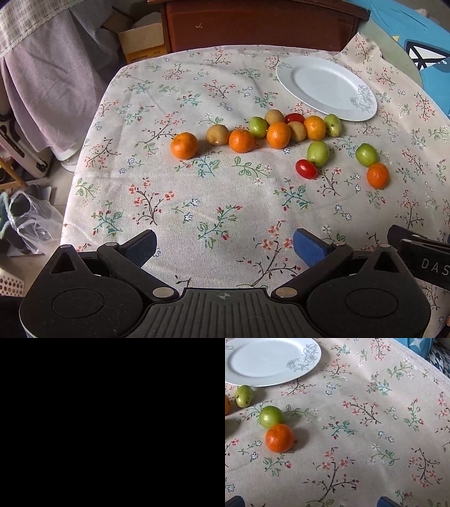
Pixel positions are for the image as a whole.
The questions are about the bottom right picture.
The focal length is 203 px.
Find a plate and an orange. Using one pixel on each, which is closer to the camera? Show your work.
Plate: at (266, 358), depth ≈ 34.3 cm
Orange: at (279, 437), depth ≈ 21.7 cm
Compare the depths: 21.7 < 34.3
Closer: orange
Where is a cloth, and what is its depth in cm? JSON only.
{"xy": [368, 444], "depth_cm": 24.2}
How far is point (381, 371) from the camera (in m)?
0.294
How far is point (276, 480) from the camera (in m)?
0.211
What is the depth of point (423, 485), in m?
0.210
